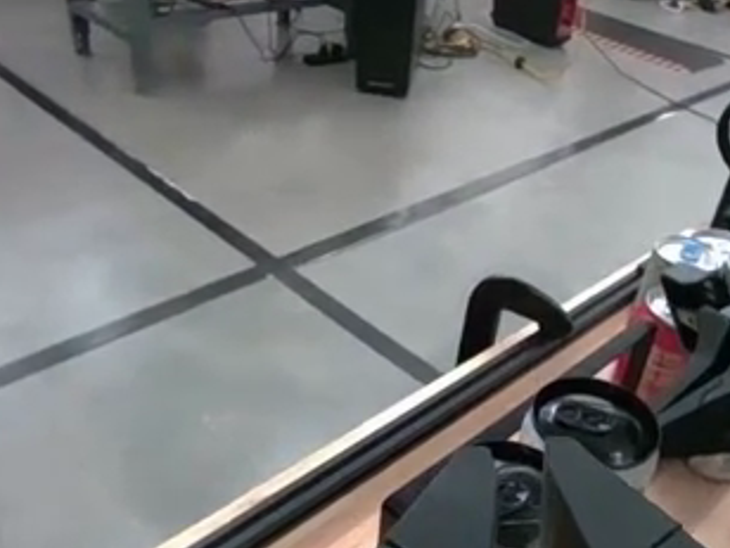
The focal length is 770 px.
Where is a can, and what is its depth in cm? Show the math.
Pixel: (586, 411)
Opposite edges: (535, 398), (657, 450)
Apparent size = sqrt((657 - 535)^2 + (450 - 398)^2) = 133 px
True size ≈ 5.3 cm
Distance from the camera = focal length * true size / apparent size = 770 * 5.3 / 133 = 30.7 cm
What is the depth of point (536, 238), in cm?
269.0
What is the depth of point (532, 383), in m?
0.657
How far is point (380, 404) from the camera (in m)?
1.886
